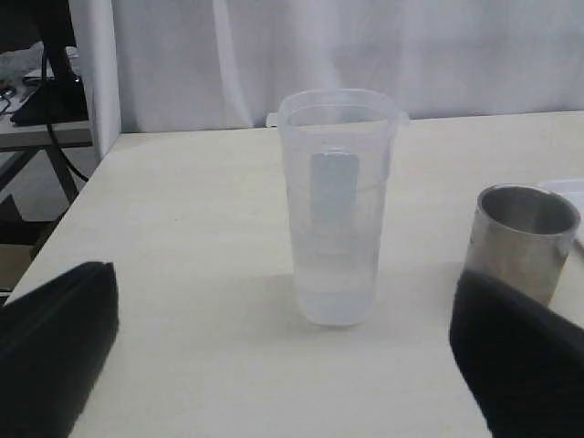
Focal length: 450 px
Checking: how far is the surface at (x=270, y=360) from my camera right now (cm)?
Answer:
around 32.8 centimeters
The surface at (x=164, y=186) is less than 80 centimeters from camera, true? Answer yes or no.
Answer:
yes
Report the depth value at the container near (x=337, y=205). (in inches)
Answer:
around 11.3 inches
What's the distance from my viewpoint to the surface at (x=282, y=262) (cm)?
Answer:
around 41.9 centimeters
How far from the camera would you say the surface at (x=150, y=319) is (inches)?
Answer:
around 14.4 inches
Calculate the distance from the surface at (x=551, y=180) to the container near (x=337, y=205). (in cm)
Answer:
around 36.1 centimeters
